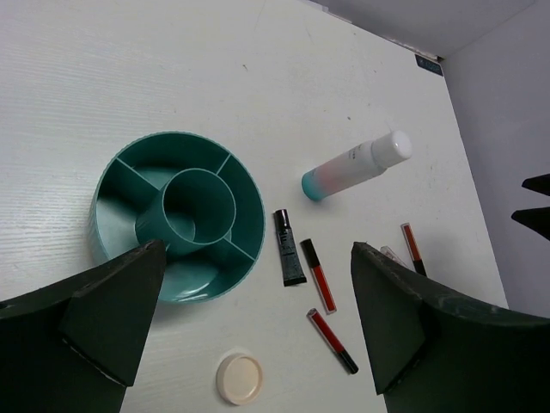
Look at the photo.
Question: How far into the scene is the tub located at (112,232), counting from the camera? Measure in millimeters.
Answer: about 317 mm

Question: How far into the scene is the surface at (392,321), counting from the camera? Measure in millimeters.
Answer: about 98 mm

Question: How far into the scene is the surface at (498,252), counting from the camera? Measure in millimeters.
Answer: about 782 mm

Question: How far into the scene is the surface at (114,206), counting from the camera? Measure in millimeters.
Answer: about 322 mm

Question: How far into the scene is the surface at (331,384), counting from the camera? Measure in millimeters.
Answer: about 431 mm

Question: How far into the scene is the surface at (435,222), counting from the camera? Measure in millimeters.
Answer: about 651 mm

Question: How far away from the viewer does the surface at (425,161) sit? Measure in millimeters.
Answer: about 686 mm

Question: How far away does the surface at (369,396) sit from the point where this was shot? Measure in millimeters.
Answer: about 459 mm

